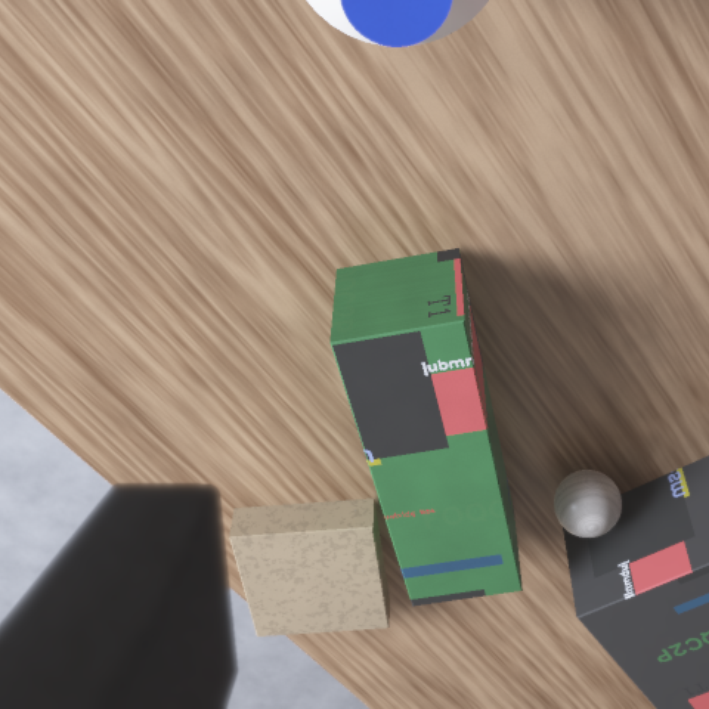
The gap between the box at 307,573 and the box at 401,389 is 1.6 cm.
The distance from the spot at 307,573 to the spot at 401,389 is 17.8 cm.
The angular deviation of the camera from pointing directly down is 38 degrees.
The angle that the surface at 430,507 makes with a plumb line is 90 degrees.
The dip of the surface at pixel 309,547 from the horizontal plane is 0 degrees.
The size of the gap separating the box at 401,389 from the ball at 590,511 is 2.3 cm.
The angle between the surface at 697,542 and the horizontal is 90 degrees.
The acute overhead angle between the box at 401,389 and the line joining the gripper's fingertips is 80 degrees.
